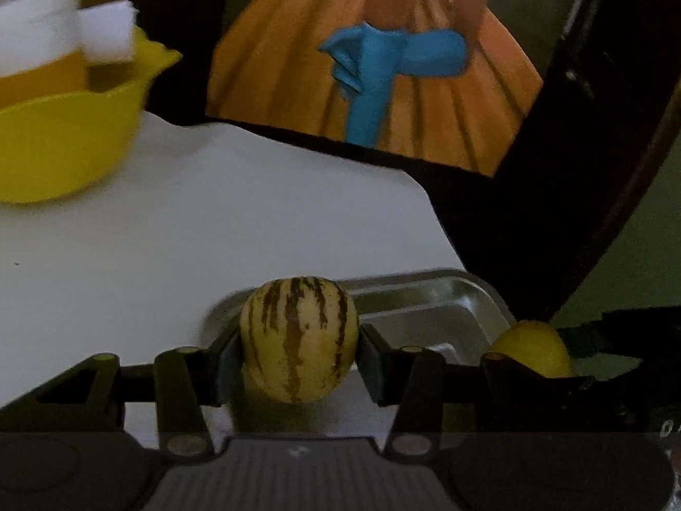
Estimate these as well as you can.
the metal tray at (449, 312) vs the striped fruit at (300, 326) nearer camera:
striped fruit
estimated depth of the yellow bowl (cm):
19.6
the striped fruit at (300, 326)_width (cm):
4.3
